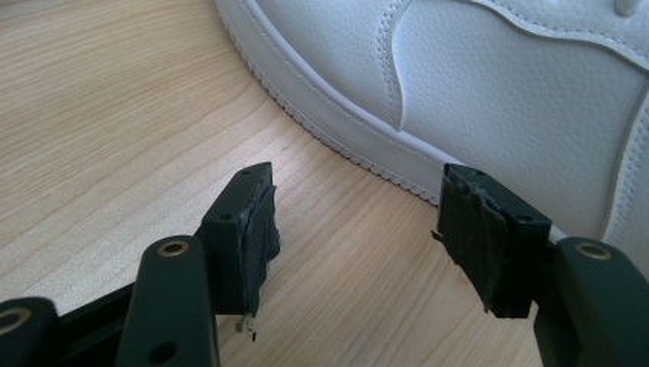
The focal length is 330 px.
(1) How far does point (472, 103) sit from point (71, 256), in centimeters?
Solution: 14 cm.
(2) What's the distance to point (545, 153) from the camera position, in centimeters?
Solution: 11 cm.
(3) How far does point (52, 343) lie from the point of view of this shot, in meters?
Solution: 0.05 m.
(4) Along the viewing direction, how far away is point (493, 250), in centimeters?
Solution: 8 cm.
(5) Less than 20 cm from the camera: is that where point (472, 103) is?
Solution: Yes.
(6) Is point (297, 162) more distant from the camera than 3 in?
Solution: Yes.
